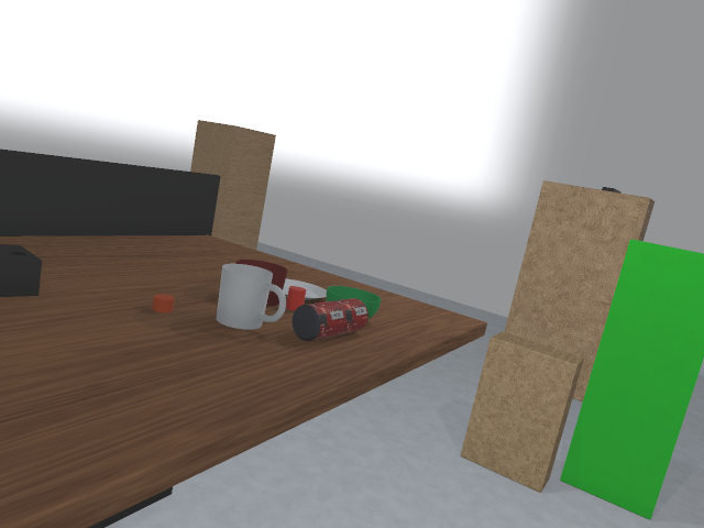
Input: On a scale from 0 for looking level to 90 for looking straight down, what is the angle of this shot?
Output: 9°.
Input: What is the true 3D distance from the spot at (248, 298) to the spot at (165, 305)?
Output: 125 millimetres.
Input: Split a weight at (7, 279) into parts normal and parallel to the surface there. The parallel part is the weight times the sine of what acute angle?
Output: 90°.
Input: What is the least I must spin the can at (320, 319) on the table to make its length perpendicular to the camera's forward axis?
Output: 55°.
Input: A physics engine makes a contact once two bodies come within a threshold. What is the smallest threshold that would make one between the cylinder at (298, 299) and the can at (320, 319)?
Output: 78 millimetres.
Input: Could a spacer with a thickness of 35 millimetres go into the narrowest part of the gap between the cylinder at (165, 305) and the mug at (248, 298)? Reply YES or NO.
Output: YES.
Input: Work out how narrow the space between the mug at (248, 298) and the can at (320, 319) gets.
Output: 19 millimetres.
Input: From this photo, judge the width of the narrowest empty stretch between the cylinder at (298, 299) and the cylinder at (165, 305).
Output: 212 millimetres.
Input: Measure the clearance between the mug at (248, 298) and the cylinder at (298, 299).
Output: 103 millimetres.
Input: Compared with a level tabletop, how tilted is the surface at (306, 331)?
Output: 88°.
